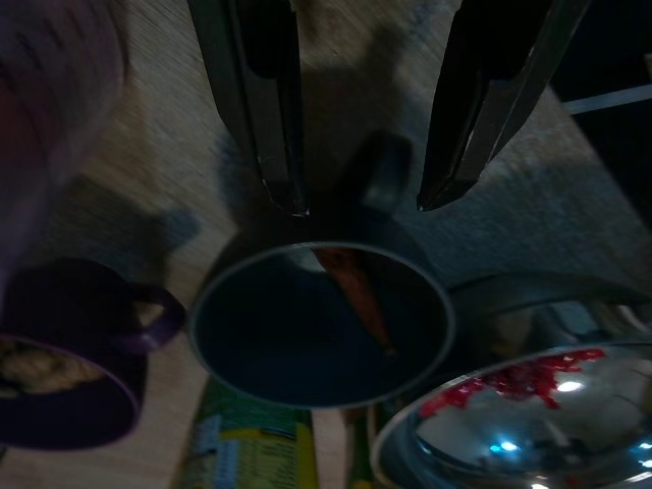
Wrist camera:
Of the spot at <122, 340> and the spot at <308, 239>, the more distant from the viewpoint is the spot at <122, 340>.
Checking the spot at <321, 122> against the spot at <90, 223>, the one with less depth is the spot at <321, 122>.
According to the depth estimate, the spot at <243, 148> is 8 centimeters from the camera.
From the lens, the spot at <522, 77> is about 7 centimeters away.
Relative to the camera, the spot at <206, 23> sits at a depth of 6 centimeters.
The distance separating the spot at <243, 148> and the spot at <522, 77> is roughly 5 centimeters.
